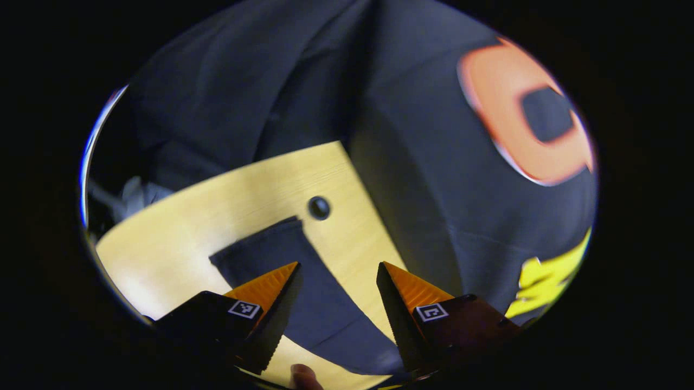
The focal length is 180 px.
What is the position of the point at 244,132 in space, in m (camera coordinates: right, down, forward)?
(-0.369, -0.270, 0.521)

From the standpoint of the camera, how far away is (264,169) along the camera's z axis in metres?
0.345

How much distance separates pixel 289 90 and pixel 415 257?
0.643 m

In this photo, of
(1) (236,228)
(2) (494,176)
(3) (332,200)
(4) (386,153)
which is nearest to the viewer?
(2) (494,176)

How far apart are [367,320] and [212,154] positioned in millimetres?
938

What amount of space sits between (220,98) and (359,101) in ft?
1.342

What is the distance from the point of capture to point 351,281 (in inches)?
14.96

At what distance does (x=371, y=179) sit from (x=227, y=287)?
41.1 cm

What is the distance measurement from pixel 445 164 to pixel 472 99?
147mm

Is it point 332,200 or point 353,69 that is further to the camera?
point 332,200

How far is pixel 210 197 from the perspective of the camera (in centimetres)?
26.2

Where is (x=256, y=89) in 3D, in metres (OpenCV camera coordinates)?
(-0.251, -0.348, 0.354)

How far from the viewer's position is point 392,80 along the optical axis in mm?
254

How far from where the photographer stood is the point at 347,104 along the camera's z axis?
0.350 meters

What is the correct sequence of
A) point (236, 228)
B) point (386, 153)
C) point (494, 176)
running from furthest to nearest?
point (386, 153) → point (236, 228) → point (494, 176)

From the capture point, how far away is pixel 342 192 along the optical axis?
455 mm

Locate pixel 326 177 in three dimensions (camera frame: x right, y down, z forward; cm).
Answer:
(-4.7, -5.5, 43.7)

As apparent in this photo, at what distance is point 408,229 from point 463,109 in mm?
323

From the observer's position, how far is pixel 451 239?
0.319 meters

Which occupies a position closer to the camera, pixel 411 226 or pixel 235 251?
pixel 235 251

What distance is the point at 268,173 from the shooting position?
1.143ft

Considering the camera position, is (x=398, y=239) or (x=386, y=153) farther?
(x=398, y=239)

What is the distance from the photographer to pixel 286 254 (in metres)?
0.308
